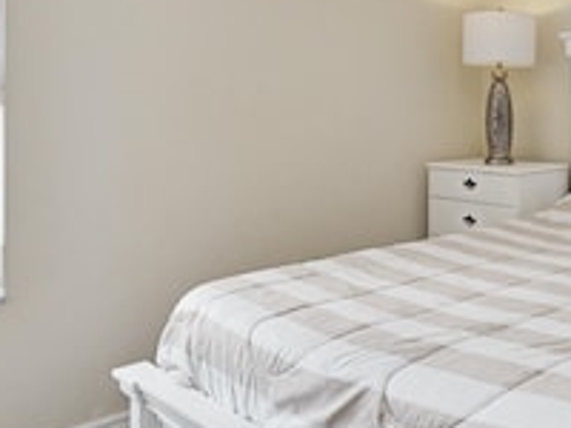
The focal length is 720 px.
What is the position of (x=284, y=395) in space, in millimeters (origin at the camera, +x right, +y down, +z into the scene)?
(22, 370, 1660)

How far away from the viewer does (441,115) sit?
376 centimetres

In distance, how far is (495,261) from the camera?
7.30ft

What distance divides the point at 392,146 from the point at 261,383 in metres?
2.05

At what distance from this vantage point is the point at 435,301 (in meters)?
1.84

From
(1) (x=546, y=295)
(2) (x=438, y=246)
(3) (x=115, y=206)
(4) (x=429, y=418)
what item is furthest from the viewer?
(3) (x=115, y=206)

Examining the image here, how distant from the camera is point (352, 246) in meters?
3.51

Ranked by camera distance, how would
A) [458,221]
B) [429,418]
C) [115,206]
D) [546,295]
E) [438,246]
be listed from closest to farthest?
1. [429,418]
2. [546,295]
3. [438,246]
4. [115,206]
5. [458,221]

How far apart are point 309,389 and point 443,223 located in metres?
2.13

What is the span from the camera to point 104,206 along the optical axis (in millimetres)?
2915

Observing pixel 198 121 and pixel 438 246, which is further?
pixel 198 121

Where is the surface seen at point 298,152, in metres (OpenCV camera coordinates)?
(0.08, -0.28, 3.30)

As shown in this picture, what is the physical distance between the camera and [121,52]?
286cm

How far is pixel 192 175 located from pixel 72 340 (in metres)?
0.69

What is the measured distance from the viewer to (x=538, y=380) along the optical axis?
1281mm

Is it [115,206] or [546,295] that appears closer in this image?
[546,295]

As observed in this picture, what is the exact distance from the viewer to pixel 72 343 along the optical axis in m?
2.93

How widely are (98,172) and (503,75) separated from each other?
1.97m

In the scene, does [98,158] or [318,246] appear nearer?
[98,158]

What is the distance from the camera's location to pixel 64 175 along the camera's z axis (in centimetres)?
283

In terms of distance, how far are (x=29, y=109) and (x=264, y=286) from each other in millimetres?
1147

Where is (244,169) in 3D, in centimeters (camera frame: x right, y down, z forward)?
(-13, -19, 317)

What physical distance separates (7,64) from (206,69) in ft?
2.22
